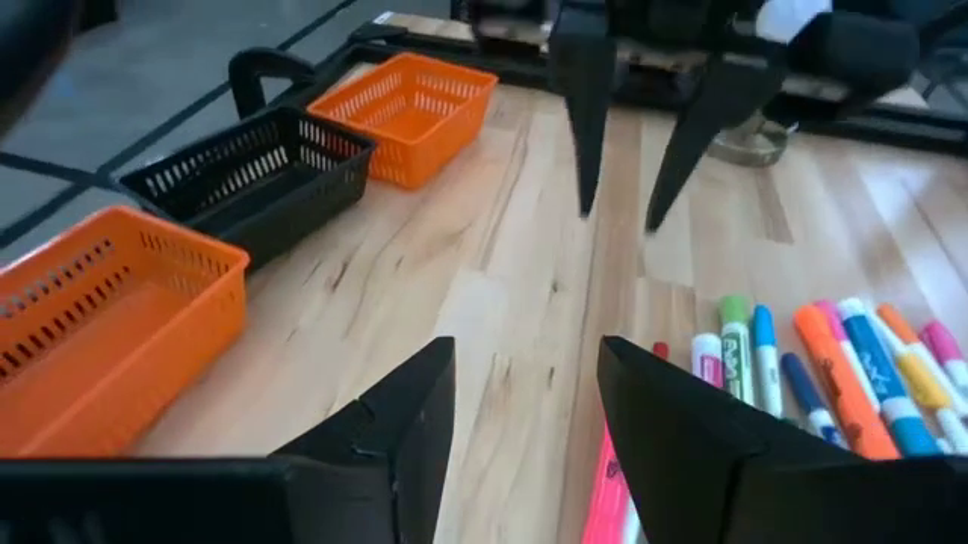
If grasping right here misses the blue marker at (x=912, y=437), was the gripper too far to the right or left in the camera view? Left.
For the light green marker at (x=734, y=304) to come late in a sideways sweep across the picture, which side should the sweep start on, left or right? Left.
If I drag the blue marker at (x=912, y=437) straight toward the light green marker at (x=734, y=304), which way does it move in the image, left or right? Left.
